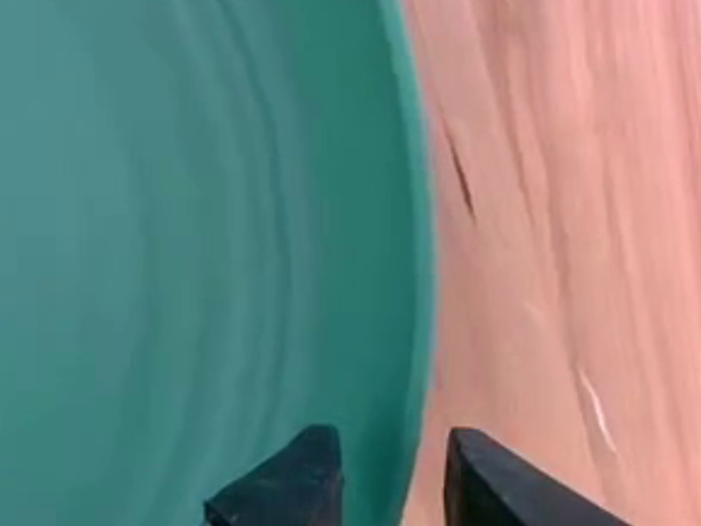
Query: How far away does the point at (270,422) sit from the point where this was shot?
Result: ~14cm
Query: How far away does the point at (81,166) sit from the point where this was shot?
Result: ~14cm
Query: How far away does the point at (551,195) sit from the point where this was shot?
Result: ~15cm
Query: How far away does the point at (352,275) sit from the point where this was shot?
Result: ~14cm
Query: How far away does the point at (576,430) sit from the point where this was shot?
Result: ~15cm
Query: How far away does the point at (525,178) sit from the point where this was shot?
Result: ~15cm
